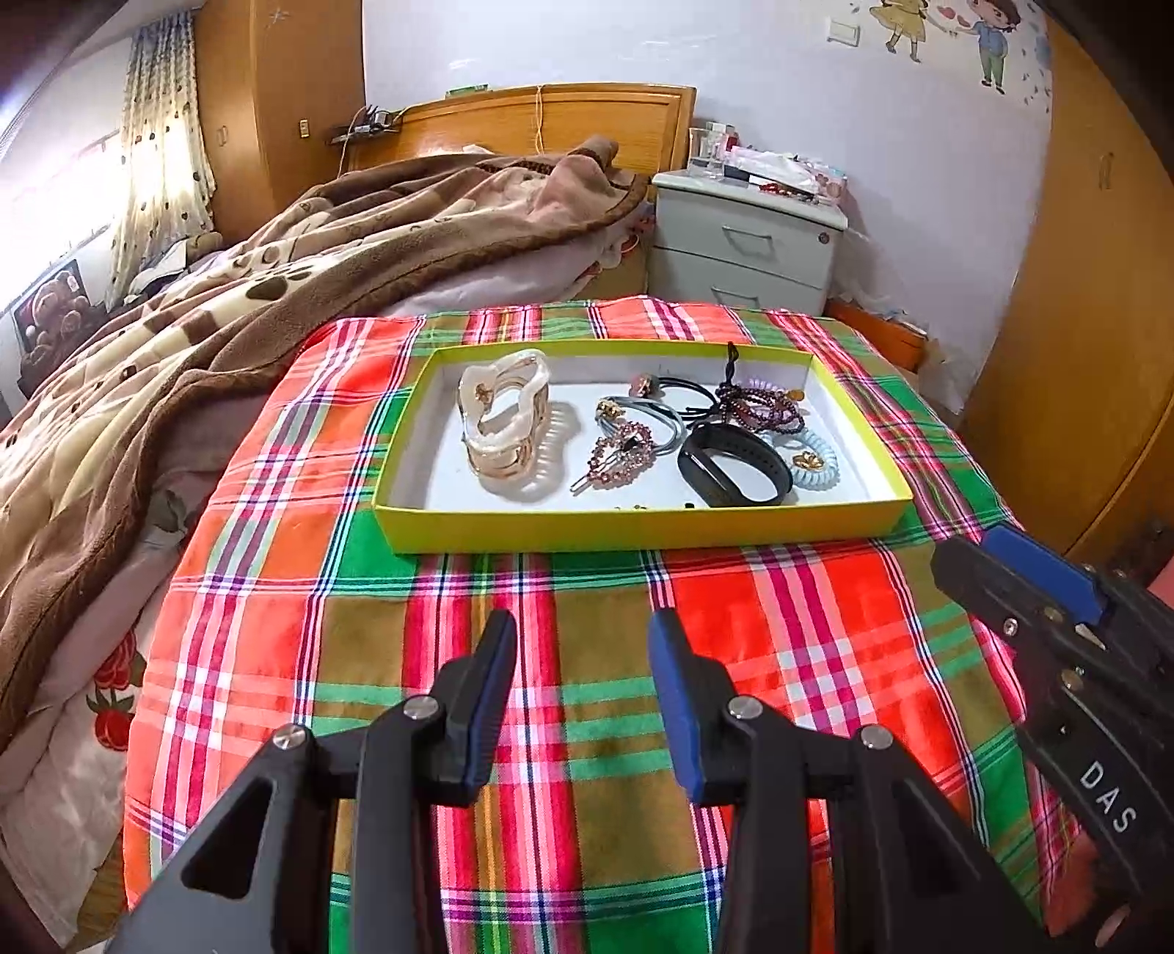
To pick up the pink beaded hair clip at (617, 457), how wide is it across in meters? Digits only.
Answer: 0.028
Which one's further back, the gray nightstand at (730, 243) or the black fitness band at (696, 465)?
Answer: gray nightstand
